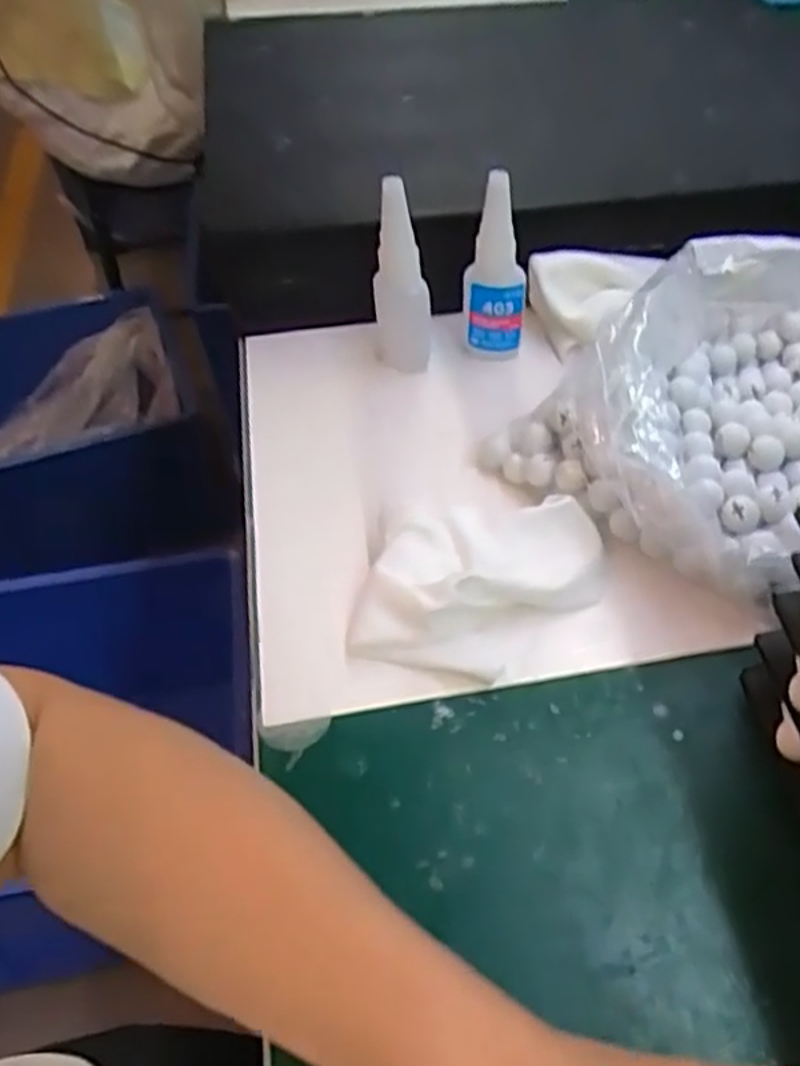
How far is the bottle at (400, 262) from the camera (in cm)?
46.3
